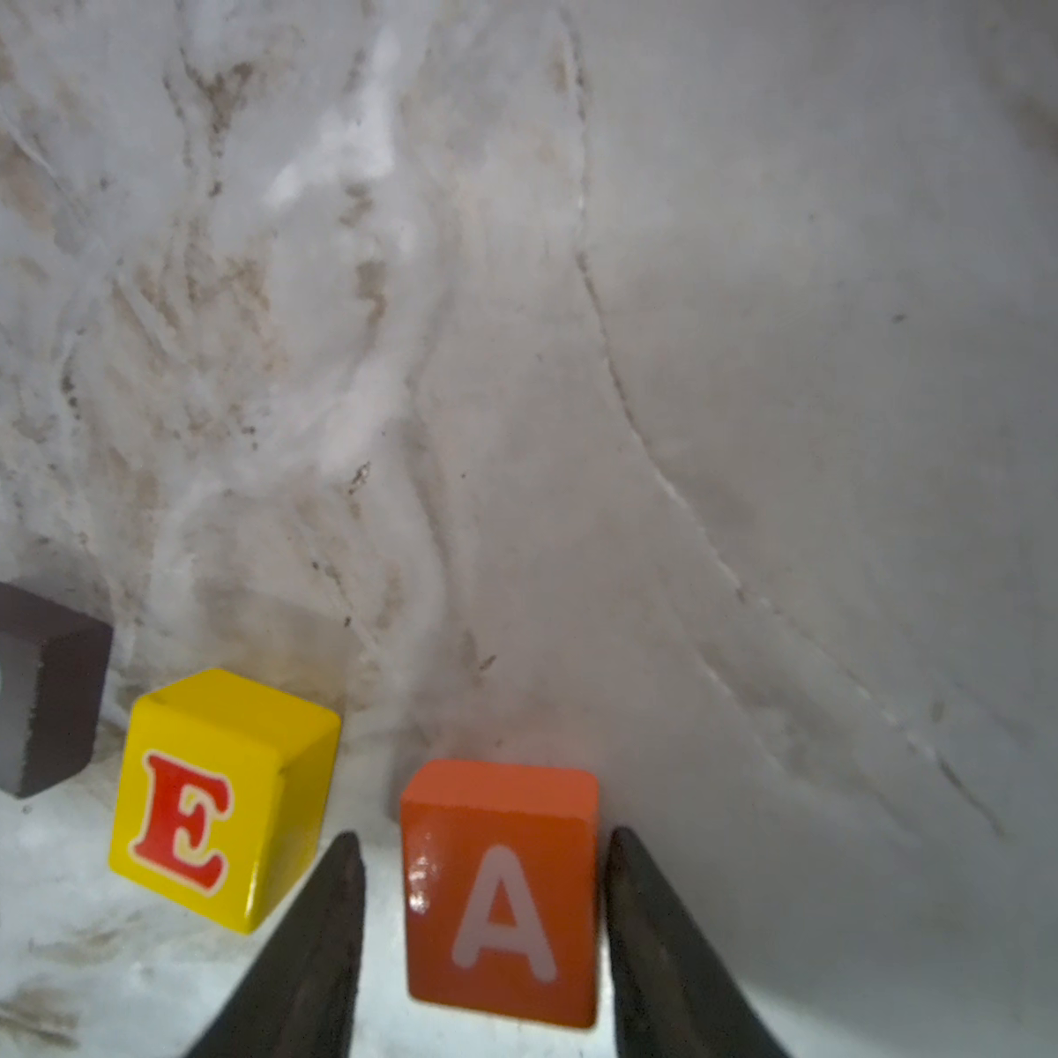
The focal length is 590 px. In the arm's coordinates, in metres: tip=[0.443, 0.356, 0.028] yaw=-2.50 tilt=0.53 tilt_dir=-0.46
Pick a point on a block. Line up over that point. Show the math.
Block: at (500, 891)
Going straight down, the gripper lands at: (489, 863)
Offset right in the image: about 0.003 m
Offset up in the image: about 0.001 m
Image right, in the arm's axes = (cos(yaw), sin(yaw)) = (cos(-2.50), sin(-2.50)) = (-0.801, -0.598)
Image up, in the arm's axes = (-sin(yaw), cos(yaw)) = (0.598, -0.801)
Move = offset right * image right + offset up * image up = 0.003 * (-0.801, -0.598) + 0.001 * (0.598, -0.801) = (-0.002, -0.003) m
Goal = tip + move = (0.443, 0.356) + (-0.002, -0.003) = (0.441, 0.353) m
Distance to move = sqrt((-0.002)^2 + (-0.003)^2) = 0.004 m
Lined up to begin with (within 0.02 m)? 0.004 < 0.02, so yes
